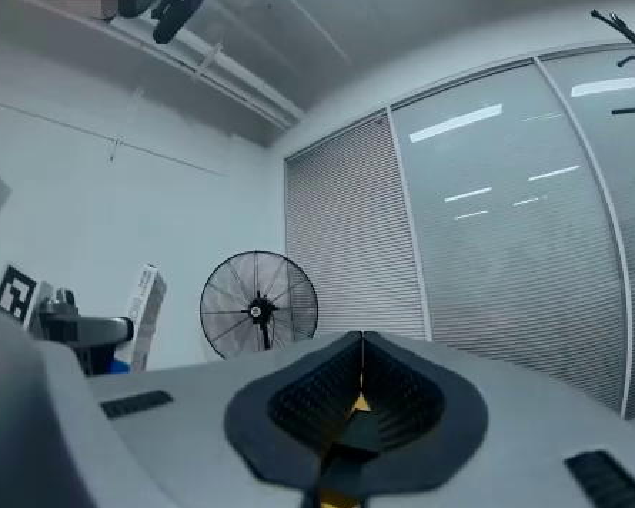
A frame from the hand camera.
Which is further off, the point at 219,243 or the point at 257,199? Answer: point at 257,199
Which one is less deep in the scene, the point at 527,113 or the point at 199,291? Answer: point at 527,113
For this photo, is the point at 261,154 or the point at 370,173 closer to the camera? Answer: point at 370,173
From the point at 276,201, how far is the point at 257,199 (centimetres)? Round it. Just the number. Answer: 18
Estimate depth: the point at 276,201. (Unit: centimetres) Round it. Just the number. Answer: 200
